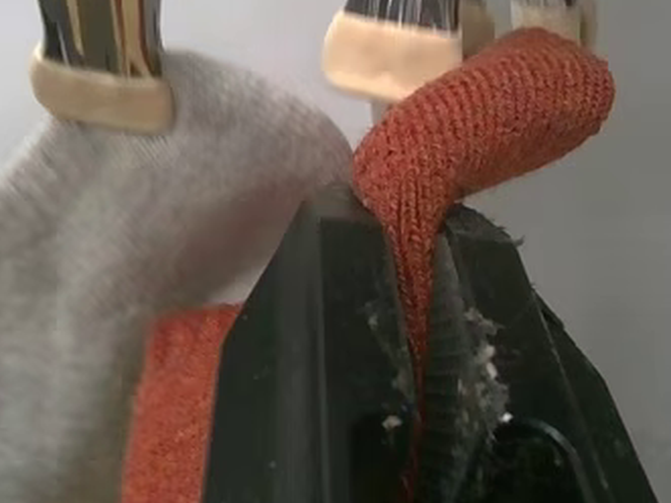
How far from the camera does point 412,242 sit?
0.264ft

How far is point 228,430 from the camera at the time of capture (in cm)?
6.5

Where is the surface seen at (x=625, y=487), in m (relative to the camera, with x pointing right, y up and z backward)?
(0.023, -0.019, -0.065)

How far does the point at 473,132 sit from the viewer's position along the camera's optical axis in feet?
0.283

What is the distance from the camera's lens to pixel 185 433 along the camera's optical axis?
0.312 ft

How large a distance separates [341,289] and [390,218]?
0.54 inches

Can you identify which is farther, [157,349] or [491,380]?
[157,349]

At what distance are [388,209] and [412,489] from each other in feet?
0.091

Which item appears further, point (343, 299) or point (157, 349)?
point (157, 349)

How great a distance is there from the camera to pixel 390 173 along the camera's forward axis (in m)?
0.083

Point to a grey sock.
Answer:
(55, 293)

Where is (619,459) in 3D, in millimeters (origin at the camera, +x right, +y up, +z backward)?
(23, -17, -67)

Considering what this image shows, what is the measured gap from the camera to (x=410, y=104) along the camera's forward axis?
89 millimetres

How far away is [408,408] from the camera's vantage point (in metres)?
0.064

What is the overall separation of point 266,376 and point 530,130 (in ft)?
0.141

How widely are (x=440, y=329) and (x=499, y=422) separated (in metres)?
0.012

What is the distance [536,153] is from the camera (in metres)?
0.091

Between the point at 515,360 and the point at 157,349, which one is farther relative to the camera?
the point at 157,349
